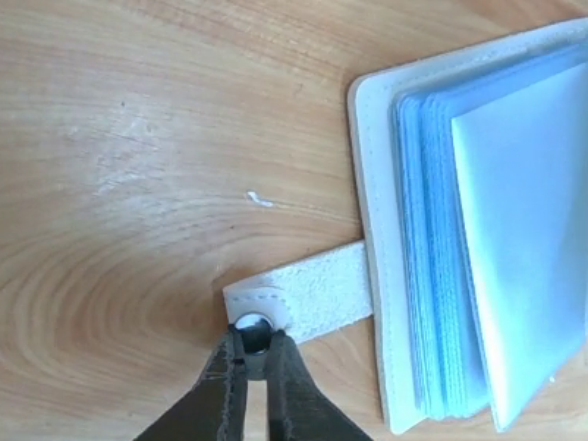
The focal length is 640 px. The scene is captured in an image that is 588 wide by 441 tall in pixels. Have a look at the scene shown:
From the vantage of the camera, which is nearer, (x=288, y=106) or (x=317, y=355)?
(x=288, y=106)

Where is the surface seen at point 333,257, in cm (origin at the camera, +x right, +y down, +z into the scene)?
(1.0, 0.9, 16.1)

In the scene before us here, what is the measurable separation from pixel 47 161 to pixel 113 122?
15 millimetres

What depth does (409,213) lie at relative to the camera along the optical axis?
0.164m

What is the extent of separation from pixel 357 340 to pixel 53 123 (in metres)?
0.098

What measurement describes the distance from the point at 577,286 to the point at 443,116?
0.278 feet

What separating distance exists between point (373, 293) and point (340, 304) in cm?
1.0

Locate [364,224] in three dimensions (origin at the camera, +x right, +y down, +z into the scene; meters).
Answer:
(0.018, 0.001, 0.163)

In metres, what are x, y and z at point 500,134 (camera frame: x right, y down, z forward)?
(0.052, -0.021, 0.164)

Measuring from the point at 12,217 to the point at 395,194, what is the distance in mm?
91

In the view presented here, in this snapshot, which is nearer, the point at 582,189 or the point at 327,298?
the point at 327,298

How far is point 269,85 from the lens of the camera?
0.142 meters

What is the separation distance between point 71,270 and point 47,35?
45 millimetres

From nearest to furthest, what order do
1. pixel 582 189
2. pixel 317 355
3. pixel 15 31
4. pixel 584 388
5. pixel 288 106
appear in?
pixel 15 31 → pixel 288 106 → pixel 317 355 → pixel 582 189 → pixel 584 388

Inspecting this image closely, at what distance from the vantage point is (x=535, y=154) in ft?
0.574

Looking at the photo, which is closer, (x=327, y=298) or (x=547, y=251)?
(x=327, y=298)

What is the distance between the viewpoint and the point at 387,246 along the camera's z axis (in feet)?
0.545

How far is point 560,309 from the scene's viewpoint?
7.84 inches

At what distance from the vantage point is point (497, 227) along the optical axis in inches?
6.73

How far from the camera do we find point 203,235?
0.465 ft

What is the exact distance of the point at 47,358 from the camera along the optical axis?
12.9 cm

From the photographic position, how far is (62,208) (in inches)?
4.88

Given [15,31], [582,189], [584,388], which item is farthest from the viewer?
[584,388]
